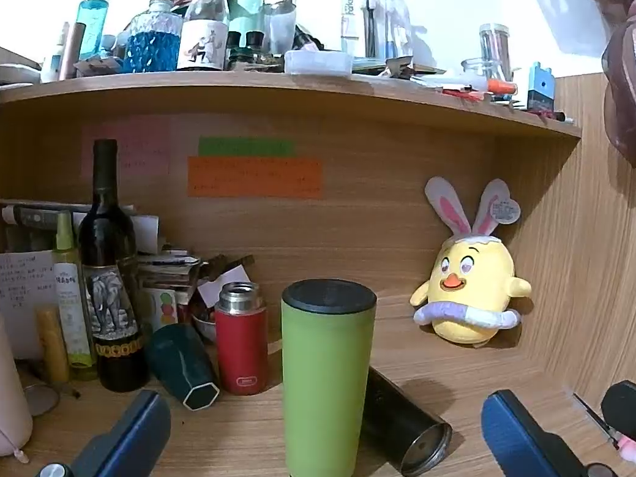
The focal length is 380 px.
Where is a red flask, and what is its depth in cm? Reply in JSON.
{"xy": [240, 337], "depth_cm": 40.3}
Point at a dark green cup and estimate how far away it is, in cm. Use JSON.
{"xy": [182, 372], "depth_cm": 38.0}
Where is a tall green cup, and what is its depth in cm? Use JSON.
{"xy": [323, 387], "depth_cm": 25.1}
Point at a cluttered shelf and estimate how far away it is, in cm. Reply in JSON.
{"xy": [278, 81], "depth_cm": 31.4}
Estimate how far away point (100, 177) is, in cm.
33.8
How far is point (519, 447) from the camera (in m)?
0.08
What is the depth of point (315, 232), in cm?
60.1
